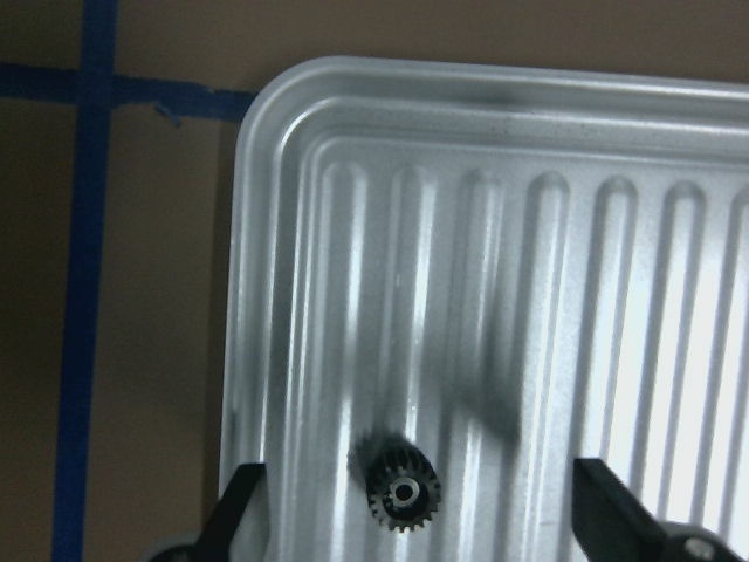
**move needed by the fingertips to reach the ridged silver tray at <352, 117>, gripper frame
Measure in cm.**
Left 1.9 centimeters, up 10.5 centimeters and forward 1.1 centimeters.

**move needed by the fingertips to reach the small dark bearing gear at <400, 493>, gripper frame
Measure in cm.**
Left 0.5 centimeters, down 0.5 centimeters and forward 0.1 centimeters.

